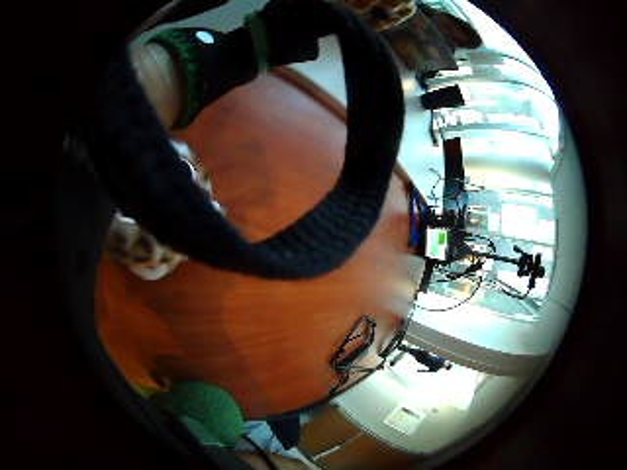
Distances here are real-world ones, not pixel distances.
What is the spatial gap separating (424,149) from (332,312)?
518mm

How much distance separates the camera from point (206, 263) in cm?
11.1

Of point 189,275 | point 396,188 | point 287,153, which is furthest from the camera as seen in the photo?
point 396,188

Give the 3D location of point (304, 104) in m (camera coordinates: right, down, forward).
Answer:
(-0.016, -0.143, 0.141)

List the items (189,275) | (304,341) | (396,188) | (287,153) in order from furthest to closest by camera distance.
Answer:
(396,188)
(304,341)
(287,153)
(189,275)

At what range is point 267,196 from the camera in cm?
13.7

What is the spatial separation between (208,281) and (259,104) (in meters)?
0.18

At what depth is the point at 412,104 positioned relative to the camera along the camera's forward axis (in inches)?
12.26

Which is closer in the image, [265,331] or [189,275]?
[189,275]

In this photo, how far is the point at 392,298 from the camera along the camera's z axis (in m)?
0.38

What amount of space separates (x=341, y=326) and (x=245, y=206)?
268 mm

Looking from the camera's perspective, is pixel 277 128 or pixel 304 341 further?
pixel 304 341

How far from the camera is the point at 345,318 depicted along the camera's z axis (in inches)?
9.94

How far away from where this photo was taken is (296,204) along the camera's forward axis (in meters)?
0.16

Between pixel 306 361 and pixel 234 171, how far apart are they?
1.024 feet

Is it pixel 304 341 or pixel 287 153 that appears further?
pixel 304 341

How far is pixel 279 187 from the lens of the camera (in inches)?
5.61

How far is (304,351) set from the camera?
0.658 ft

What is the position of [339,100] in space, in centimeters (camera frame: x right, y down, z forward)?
(2.8, -16.1, 15.1)

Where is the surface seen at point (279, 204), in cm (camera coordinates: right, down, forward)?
(-3.9, -2.2, 14.5)

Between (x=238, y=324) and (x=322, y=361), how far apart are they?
0.22 meters

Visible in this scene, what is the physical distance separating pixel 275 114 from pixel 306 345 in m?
0.32

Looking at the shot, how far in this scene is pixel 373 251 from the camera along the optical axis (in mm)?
269
